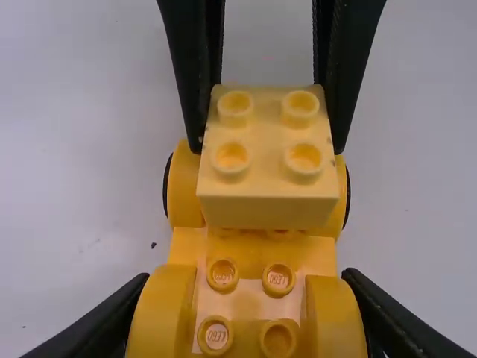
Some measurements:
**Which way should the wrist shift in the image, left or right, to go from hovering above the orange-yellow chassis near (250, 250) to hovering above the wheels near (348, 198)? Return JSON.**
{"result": "right"}

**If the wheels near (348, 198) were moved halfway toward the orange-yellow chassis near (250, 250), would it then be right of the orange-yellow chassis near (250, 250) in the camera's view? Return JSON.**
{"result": "yes"}

